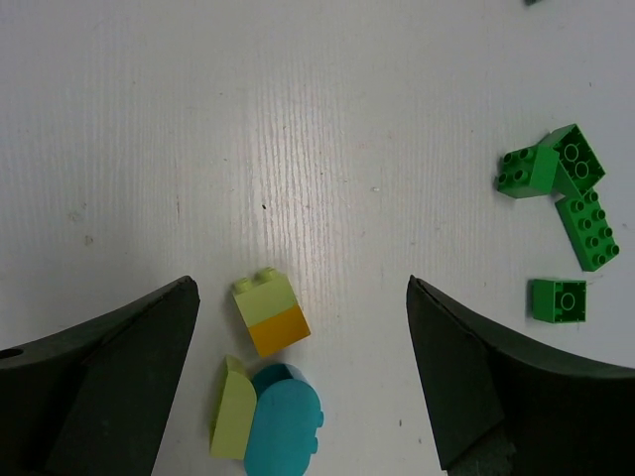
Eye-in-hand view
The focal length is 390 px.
Is the lime green brick seen at (263, 297)'s width under 2 cm?
no
how big is the lime-and-orange brick seen at (272, 314) lengthwise
Report lengths in cm.
4.3 cm
camera to the lime green brick seen at (263, 297) distance pls
Report lengths in cm.
21.7 cm
width of the lime-and-orange brick seen at (272, 314)? Report lengths in cm.
3.1 cm
